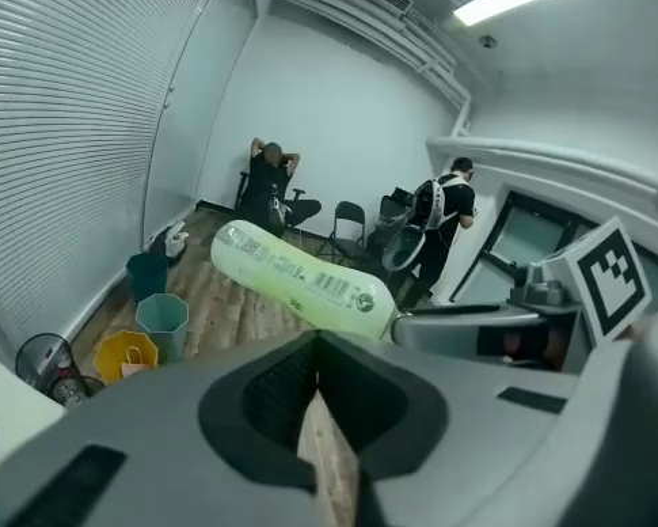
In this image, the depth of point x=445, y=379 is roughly 0.06 m.
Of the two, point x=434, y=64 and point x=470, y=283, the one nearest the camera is point x=434, y=64.
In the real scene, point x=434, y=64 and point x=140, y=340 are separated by 3.41 m, point to point.
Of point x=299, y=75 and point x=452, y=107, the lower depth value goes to point x=299, y=75.
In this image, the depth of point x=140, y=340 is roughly 0.59 m.
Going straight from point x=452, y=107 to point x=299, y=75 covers 2.31 m.
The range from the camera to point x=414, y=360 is 0.07 m.
